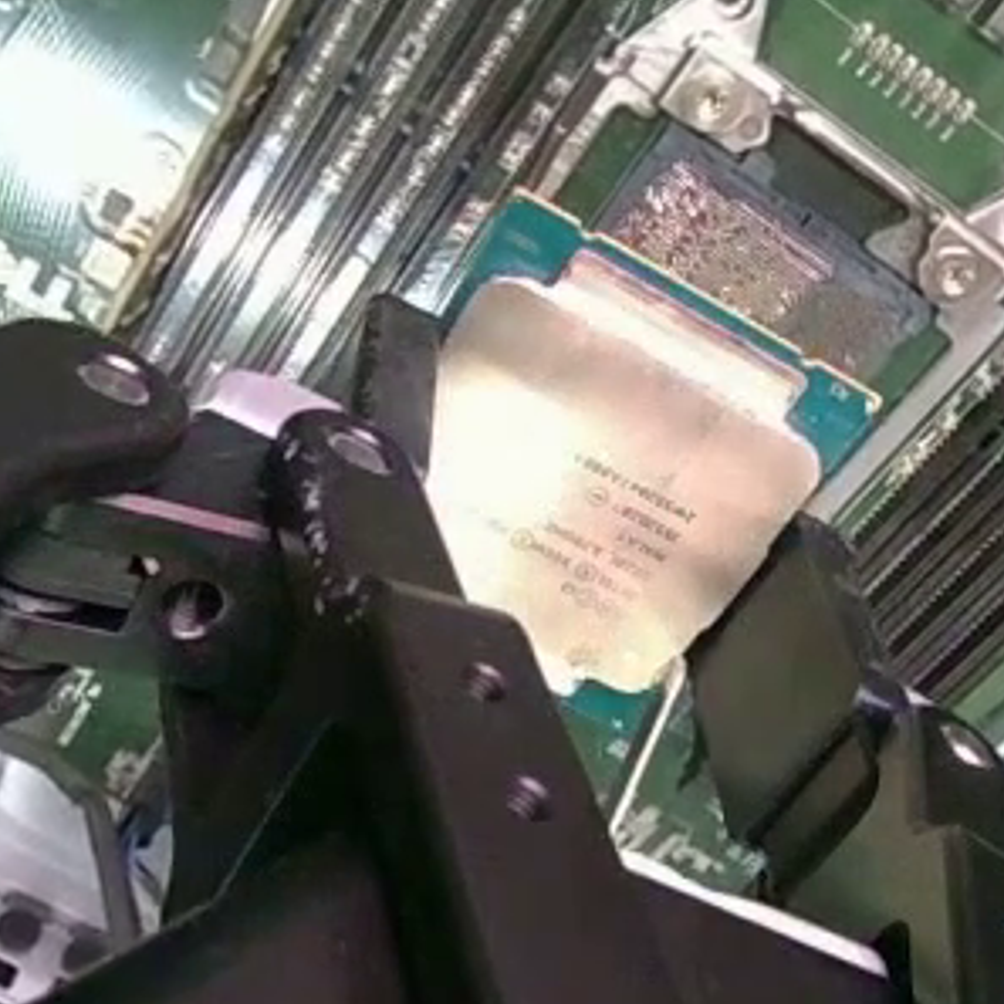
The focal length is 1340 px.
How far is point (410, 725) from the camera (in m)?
0.079
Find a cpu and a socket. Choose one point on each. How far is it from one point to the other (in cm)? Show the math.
Cpu: at (627, 505), depth ≈ 14.5 cm
Socket: at (779, 251), depth ≈ 20.5 cm
Difference in the image plane ≈ 5.0 cm
Depth difference = 20.5 - 14.5 = 6.0 cm
Straight-line distance = √(difference in the image plane² + depth difference²) = √(5.0² + 6.0²) = 7.8 cm
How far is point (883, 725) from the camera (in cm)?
12.5
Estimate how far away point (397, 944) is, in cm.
7.3
